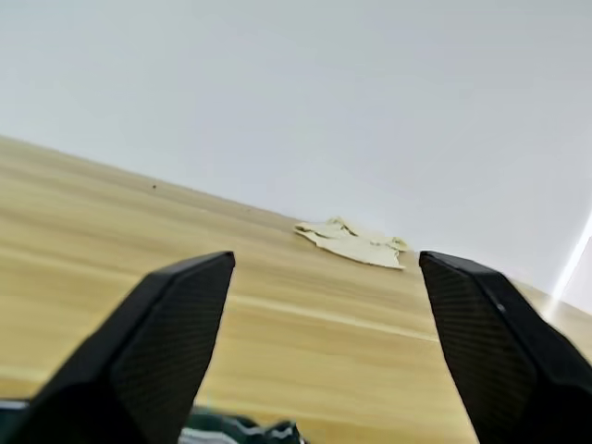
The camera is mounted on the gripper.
From the camera's point of view, is pixel (228, 197) more than 120 cm away?
1) No
2) Yes
=> 1
Compute the depth of pixel (349, 241) in camera coordinates.
1) 39.7 cm
2) 81.7 cm
3) 56.9 cm
=> 3
Out of pixel (354, 80) and pixel (199, 335), which one is the farther away?
1) pixel (354, 80)
2) pixel (199, 335)
=> 1
From this vantage point, how far off is pixel (363, 103)?
1) 52.9 cm
2) 220.5 cm
3) 108.0 cm
=> 1
Q: distance between pixel (248, 149) and pixel (363, 103)?
1) 23.3 cm
2) 109.7 cm
3) 50.5 cm
4) 238.2 cm
=> 1
Camera-to-pixel (248, 149) range?
1) 26.6 cm
2) 13.3 cm
3) 53.2 cm
4) 106.2 cm
=> 3
